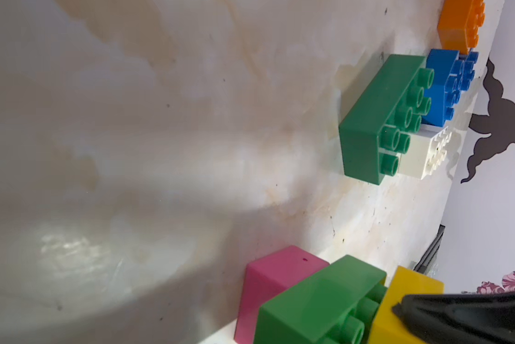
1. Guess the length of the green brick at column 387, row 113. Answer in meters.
Roughly 0.068 m
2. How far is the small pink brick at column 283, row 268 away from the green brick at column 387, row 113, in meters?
Roughly 0.079 m
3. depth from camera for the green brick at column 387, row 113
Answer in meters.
Roughly 0.137 m
